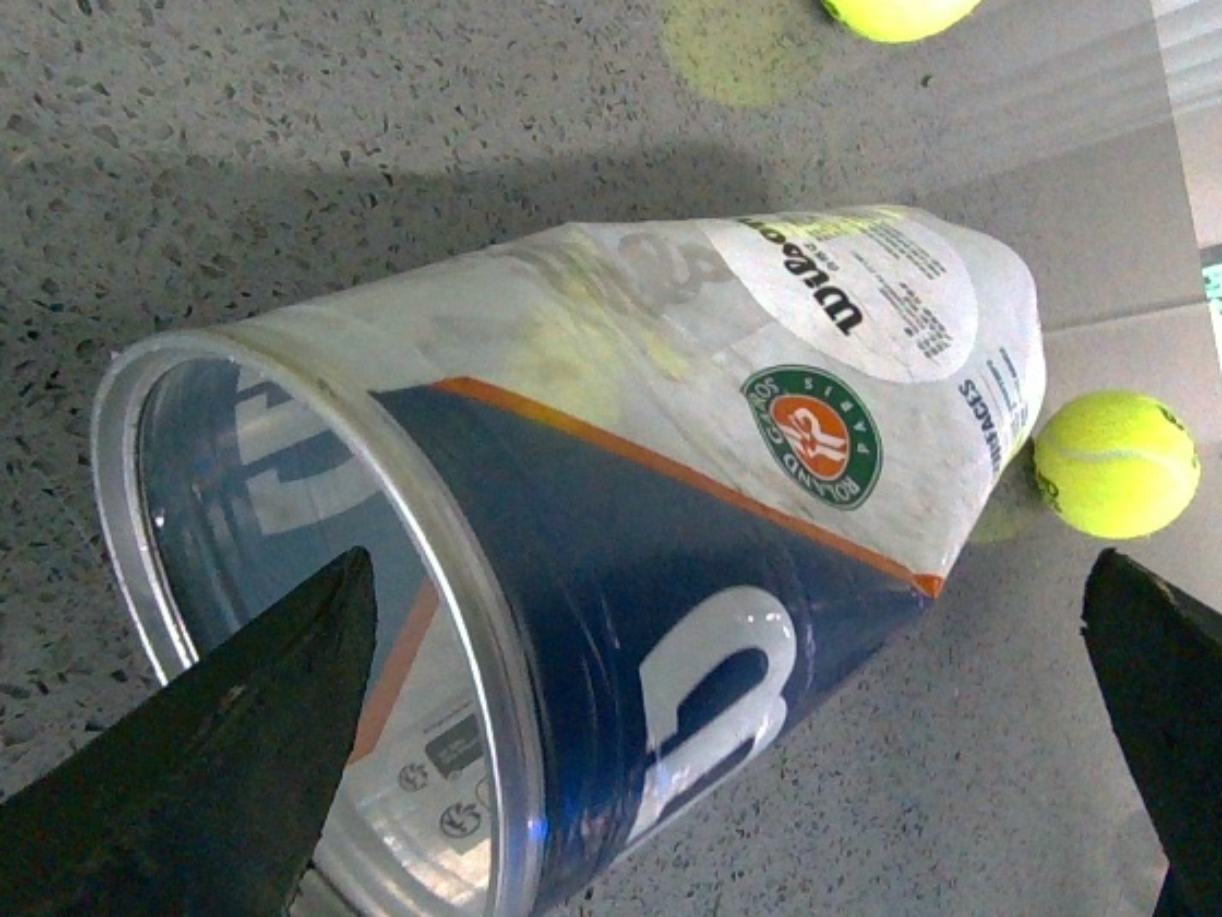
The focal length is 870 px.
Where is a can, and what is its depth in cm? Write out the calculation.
Location: (655, 470)
Edges: (524, 241), (678, 812)
Size in the image = sqrt((678 - 524)^2 + (812 - 241)^2) = 591 px
True size ≈ 8.3 cm
Distance = focal length * true size / size in the image = 870 * 8.3 / 591 = 12.2 cm
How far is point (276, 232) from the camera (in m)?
0.141
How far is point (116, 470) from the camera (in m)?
0.114
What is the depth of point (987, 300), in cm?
22.2
